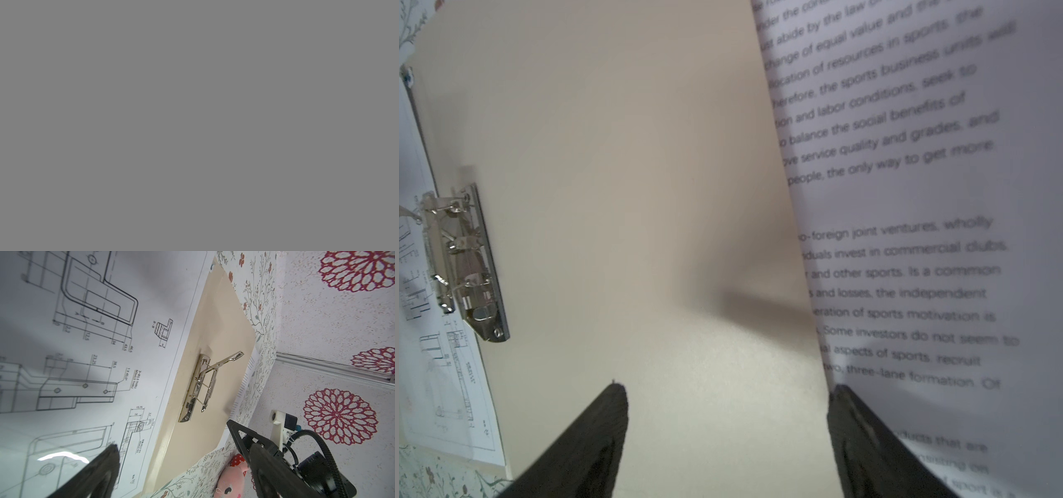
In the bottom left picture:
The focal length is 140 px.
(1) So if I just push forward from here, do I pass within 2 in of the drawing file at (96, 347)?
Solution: No
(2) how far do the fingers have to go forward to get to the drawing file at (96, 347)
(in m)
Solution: 0.036 m in the pointing direction.
